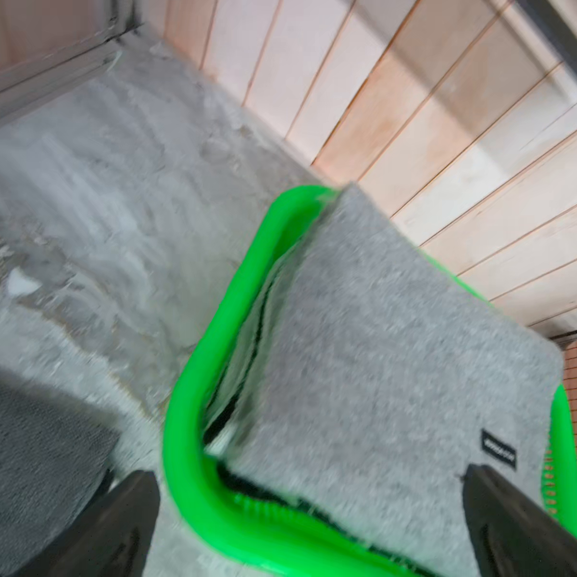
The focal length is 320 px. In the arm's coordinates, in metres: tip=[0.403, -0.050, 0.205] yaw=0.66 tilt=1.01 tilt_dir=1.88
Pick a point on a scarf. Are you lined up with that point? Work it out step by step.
Scarf: pixel (381, 350)
Going straight down, the gripper lands at: (229, 471)
Offset right in the image ~ 0.103 m
Offset up in the image ~ 0.073 m
Image right, in the arm's axes = (cos(yaw), sin(yaw)) = (cos(0.66), sin(0.66)) = (0.790, 0.613)
Image up, in the arm's axes = (-sin(yaw), cos(yaw)) = (-0.613, 0.790)
Move = offset right * image right + offset up * image up = 0.103 * (0.790, 0.613) + 0.073 * (-0.613, 0.790) = (0.037, 0.121) m
Target = tip + move = (0.403, -0.050) + (0.037, 0.121) = (0.440, 0.071) m
Distance to move = sqrt(0.037**2 + 0.121**2) = 0.127 m
Lined up (within 0.02 m)? 0.127 >= 0.02, so no
